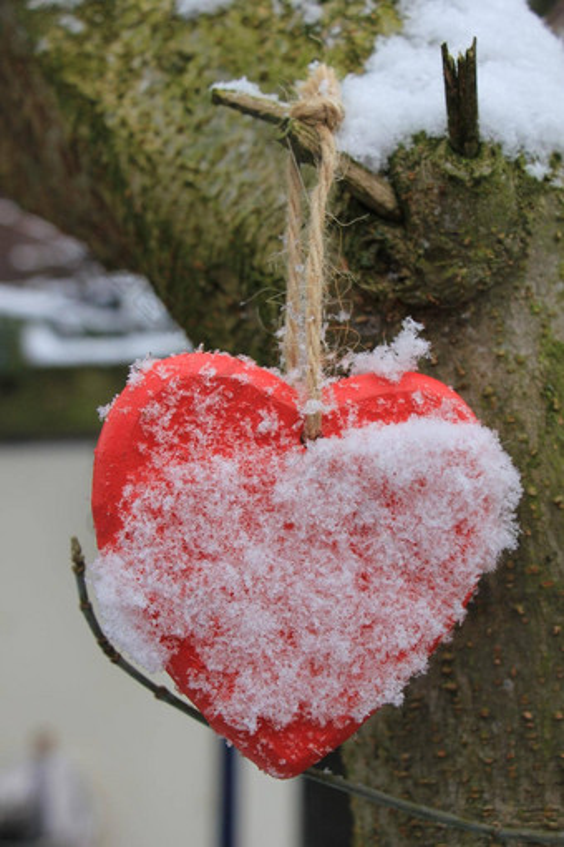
### Guess how far the snow-covered heart is from the lens.
roughly 0.308 m

### How far into the scene is the broken branch stub near 461,100, counting from the camera?
roughly 0.317 m

### Pixel 267,107: more than 0.47 m from the lens or not? Write 1 for yes and 0 for no.
0

### Can you tell how far the small bare twig near 311,148 is from the camera?
roughly 0.312 m

